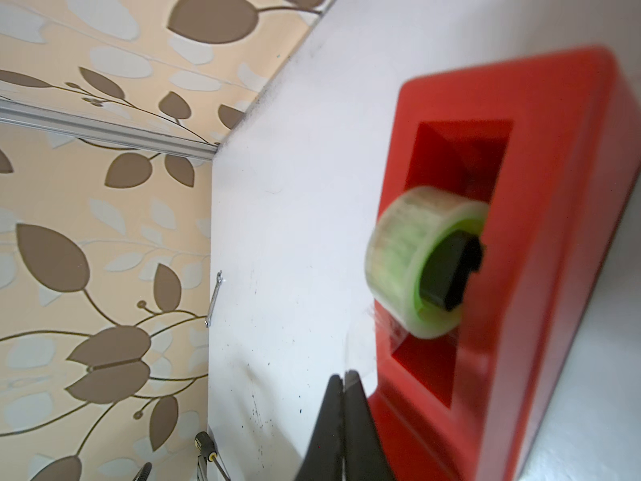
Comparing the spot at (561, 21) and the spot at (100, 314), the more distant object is the spot at (100, 314).
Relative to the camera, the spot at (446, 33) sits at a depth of 14.7 cm.
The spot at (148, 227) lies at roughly 67.4 cm from the camera.
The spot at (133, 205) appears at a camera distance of 65.8 cm.
